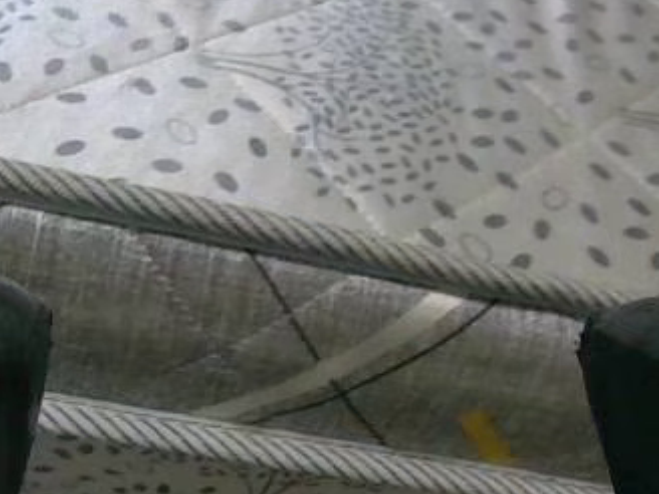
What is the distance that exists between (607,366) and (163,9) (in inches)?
8.75

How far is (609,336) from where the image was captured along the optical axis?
97 millimetres

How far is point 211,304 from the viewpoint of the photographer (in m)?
0.23

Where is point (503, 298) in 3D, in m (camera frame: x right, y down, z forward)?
(0.051, 0.016, 0.249)

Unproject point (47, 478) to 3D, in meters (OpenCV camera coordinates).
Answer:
(-0.103, 0.085, 0.286)

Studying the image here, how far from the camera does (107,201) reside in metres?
0.22

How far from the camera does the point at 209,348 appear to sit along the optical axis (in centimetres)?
23.9

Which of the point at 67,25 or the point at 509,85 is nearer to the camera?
the point at 67,25

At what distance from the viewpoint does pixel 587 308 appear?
0.840ft

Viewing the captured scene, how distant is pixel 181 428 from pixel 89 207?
0.08 metres

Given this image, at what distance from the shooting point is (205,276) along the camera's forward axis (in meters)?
0.23

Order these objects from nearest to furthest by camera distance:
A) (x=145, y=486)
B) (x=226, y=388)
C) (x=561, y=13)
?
(x=226, y=388)
(x=145, y=486)
(x=561, y=13)

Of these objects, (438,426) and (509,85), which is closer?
(438,426)

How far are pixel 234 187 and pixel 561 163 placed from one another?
118 mm

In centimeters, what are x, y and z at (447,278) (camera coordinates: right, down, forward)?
(3.4, 0.9, 24.4)

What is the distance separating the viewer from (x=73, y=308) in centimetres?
22.8

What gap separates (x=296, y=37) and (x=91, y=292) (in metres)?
0.12

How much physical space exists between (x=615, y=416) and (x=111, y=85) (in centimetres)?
19.8

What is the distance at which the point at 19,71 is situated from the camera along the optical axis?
0.797 feet

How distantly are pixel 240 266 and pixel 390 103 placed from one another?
0.283ft

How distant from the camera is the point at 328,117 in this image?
269 mm

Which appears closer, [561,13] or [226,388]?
[226,388]

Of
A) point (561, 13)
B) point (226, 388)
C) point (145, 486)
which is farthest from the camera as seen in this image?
point (561, 13)
